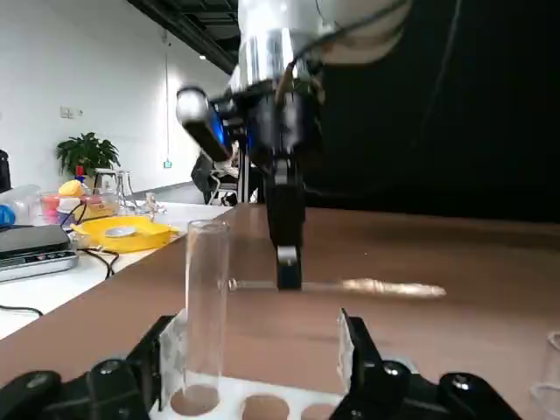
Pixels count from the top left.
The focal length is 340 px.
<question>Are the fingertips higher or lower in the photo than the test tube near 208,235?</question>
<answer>Lower.</answer>
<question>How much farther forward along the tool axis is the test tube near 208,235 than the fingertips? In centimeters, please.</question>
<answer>Roughly 2.0 cm.</answer>
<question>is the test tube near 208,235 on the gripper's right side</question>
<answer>nope</answer>
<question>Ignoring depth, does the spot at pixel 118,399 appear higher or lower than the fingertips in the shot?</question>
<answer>Lower.</answer>
